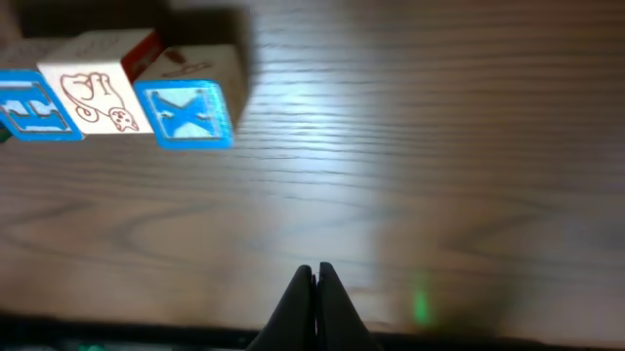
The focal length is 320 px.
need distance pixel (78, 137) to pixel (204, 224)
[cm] Around 9.9 centimetres
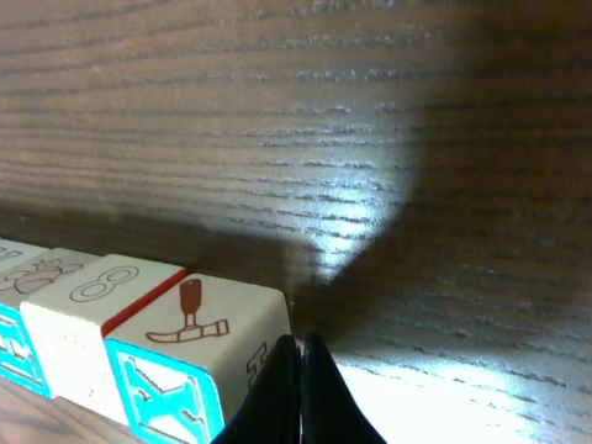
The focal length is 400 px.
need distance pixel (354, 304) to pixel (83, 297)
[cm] Around 6.6 centimetres
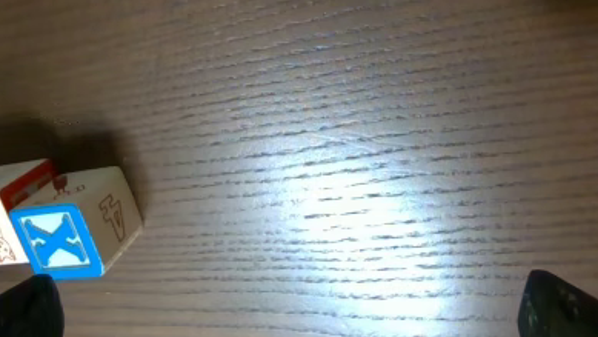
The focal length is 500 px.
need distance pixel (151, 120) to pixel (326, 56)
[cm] Around 6.9 centimetres
